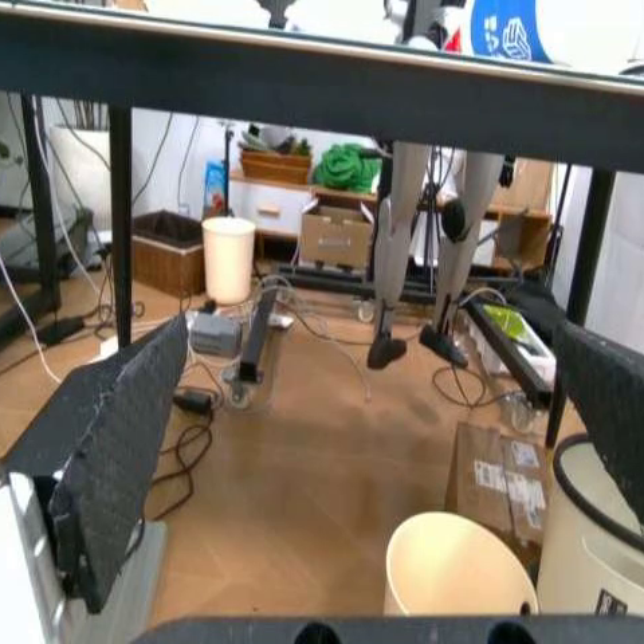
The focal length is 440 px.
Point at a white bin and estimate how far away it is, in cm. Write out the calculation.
Position in the image: (450, 566)
Edge pixels: (386, 564), (519, 562)
Size in the image = √((519 − 386)² + (564 − 562)²) = 133 px
Physical size ≈ 21.5 cm
Depth = focal length × physical size ÷ size in the image = 440 × 21.5 ÷ 133 = 71.1 cm
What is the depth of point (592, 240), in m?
1.034
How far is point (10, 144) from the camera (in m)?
2.400
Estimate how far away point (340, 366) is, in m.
1.727
